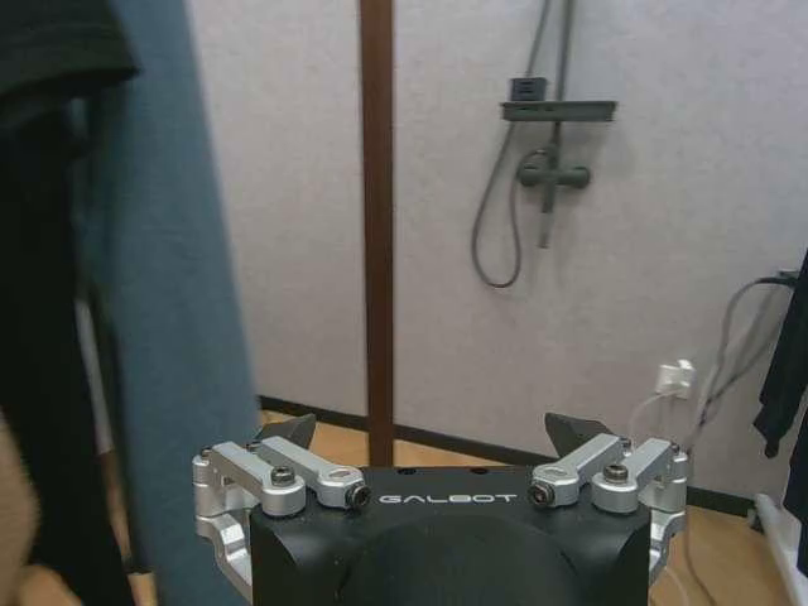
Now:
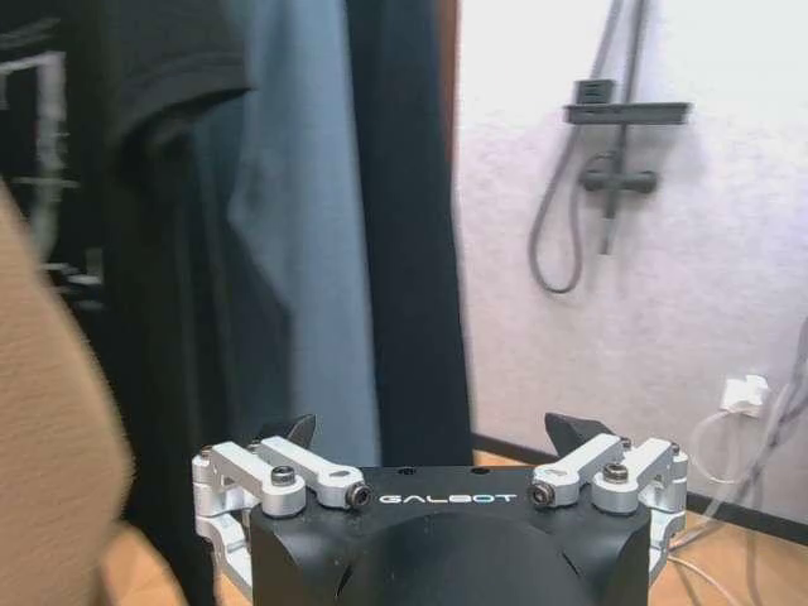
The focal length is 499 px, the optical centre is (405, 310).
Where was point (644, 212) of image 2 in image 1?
[579, 207]
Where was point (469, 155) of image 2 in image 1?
[407, 152]
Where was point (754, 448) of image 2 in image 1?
[685, 428]
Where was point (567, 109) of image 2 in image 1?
[502, 106]
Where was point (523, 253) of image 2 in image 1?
[465, 249]
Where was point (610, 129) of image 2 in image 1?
[544, 126]
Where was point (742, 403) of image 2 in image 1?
[674, 386]
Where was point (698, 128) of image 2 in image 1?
[626, 125]
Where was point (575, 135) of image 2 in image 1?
[510, 132]
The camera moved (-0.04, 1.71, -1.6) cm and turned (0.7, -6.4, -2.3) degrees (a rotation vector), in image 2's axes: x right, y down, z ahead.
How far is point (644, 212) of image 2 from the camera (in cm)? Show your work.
In image 1: (579, 207)
Lens distortion: small
With the camera's turn undone = (579, 207) rotated by (-0.7, 6.4, 2.3) degrees = (648, 217)
Disparity in y = 217 - 212 = 5 px, too small to triangulate
Depth ≈ 133.2 cm
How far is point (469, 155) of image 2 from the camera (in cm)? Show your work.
In image 1: (407, 152)
Lens distortion: small
With the camera's turn undone = (407, 152) rotated by (-0.7, 6.4, 2.3) degrees = (469, 159)
Disparity in y = 159 - 155 = 4 px, too small to triangulate
Depth ≈ 151.3 cm
